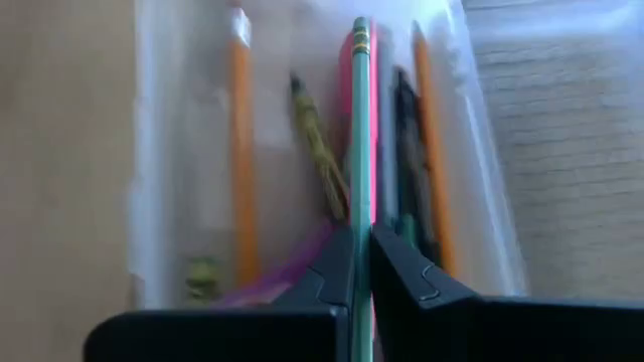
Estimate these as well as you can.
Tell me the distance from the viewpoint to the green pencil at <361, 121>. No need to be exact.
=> It's 11 cm away.
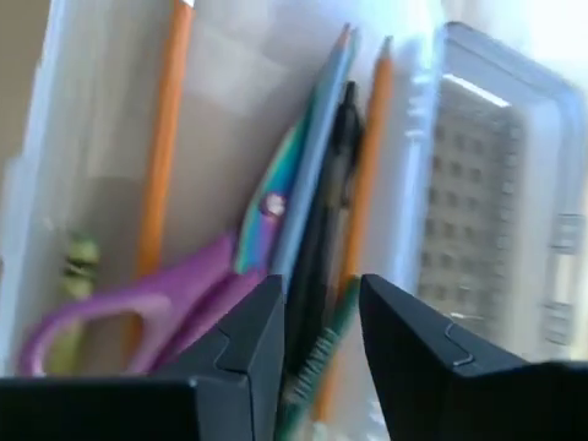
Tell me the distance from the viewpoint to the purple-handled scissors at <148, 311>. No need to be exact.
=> It's 12 cm away.
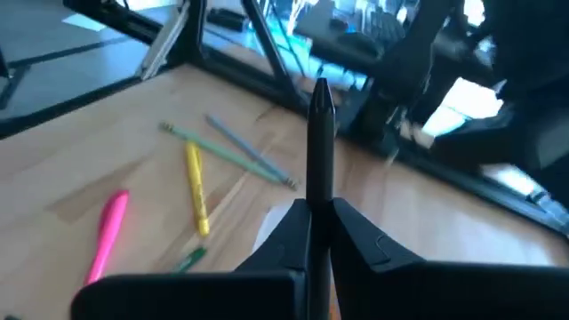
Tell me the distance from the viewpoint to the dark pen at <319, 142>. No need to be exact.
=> It's 10 cm away.
